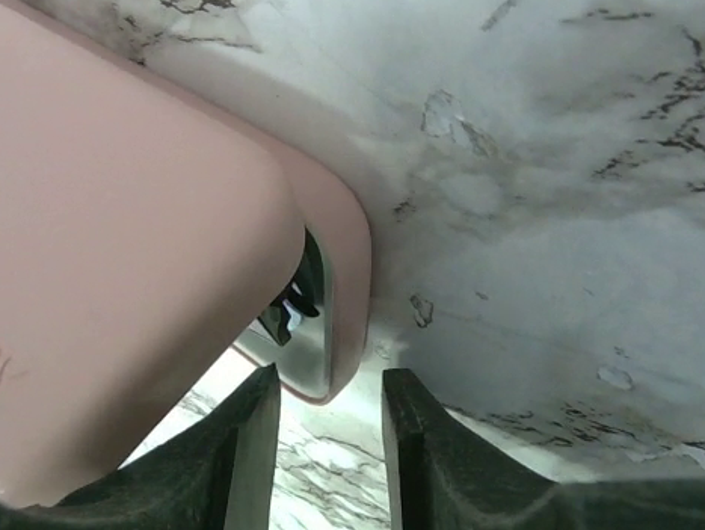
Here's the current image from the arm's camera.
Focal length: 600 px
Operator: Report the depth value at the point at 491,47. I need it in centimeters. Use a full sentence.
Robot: Along the camera's viewing axis, the point at 491,47 is 8.4 centimeters out.
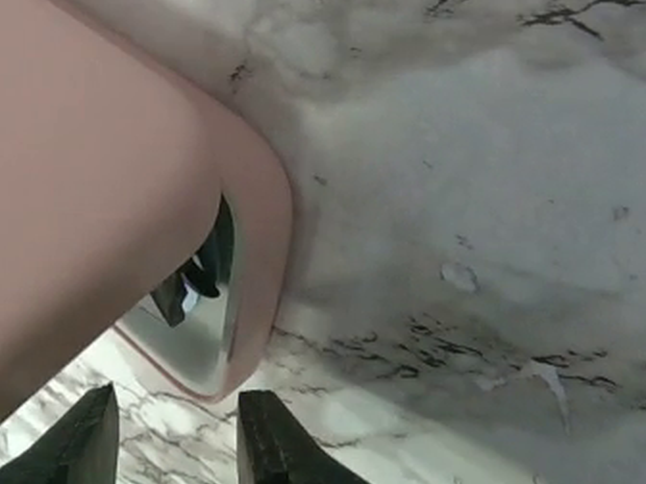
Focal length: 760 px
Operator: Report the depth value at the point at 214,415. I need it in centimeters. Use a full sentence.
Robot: Along the camera's viewing axis, the point at 214,415 is 20.0 centimeters out.
